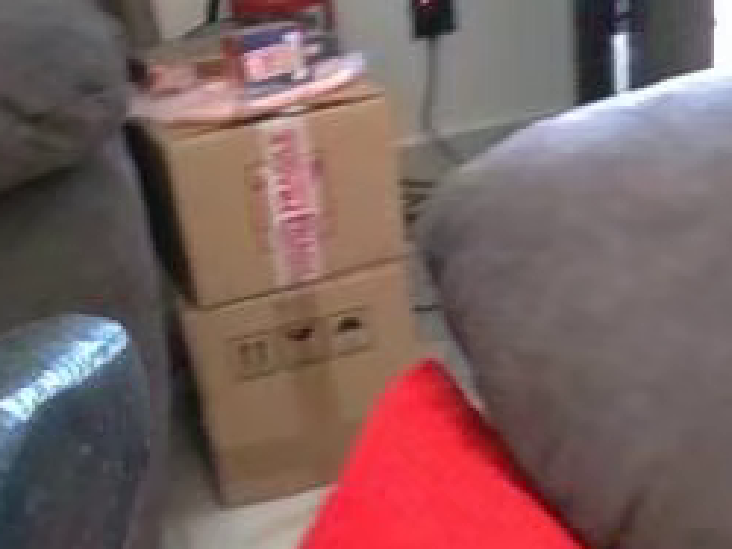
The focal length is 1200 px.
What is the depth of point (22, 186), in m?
0.879
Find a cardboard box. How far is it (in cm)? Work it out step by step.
Location: (271, 204)
Endpoints: (263, 121), (297, 282)
Apparent span = sqrt((297 - 263)^2 + (282 - 121)^2) = 165 px
True span ≈ 15.9 cm
Distance from the camera = focal length * true span / apparent span = 1200 * 15.9 / 165 = 115.6 cm
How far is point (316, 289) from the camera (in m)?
1.177
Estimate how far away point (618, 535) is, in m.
0.411
